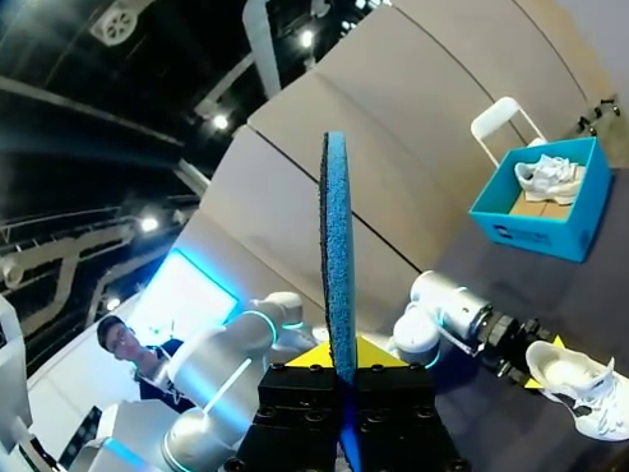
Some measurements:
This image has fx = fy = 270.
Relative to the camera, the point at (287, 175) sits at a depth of 5.5 feet.
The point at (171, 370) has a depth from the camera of 1.1 feet.
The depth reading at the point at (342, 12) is 13.4 feet.
